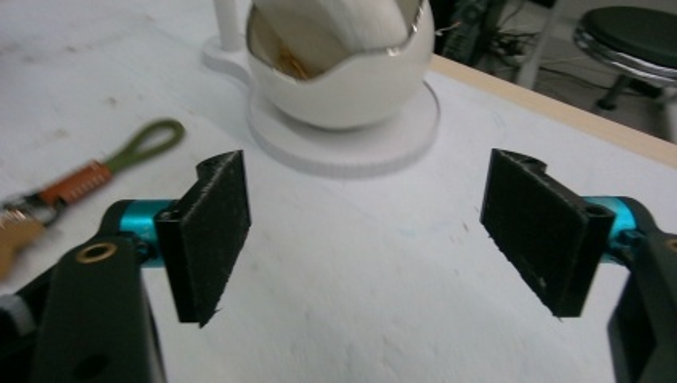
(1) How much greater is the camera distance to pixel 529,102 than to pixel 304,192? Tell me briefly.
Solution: 0.103 meters behind.
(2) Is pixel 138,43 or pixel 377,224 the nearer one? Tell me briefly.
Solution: Going with pixel 377,224.
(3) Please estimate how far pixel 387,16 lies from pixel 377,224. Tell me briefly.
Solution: About 0.125 meters, straight-line.
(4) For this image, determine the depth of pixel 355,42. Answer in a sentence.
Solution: It's about 0.198 meters away.
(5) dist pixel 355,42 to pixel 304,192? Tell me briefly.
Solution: About 0.104 meters apart.
